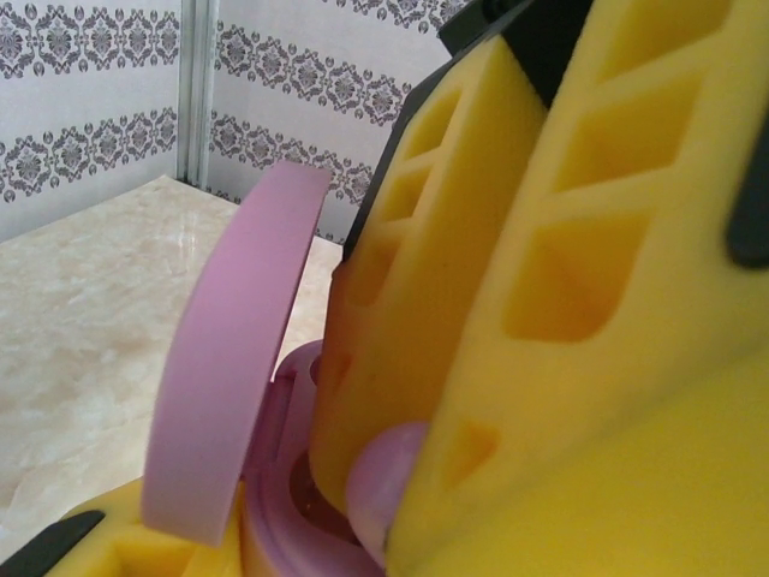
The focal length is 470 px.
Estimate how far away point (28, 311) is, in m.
0.459
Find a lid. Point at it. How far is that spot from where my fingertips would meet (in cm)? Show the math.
Where the fingertips would meet: pixel (380, 464), depth ≈ 9.4 cm
Lid: pixel (220, 363), depth ≈ 5.4 cm
Ahead = object depth - fingertip depth = 5.4 - 9.4 = -4.0 cm
Right of the fingertips ≈ -1.9 cm
Down from the fingertips ≈ -2.6 cm
Distance = √(ahead² + right² + down²) = √((-4.0)² + (-1.9)² + (-2.6)²) = 5.1 cm
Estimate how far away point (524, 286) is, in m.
0.041
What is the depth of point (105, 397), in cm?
40.3
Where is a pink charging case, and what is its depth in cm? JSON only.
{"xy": [231, 426], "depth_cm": 5.4}
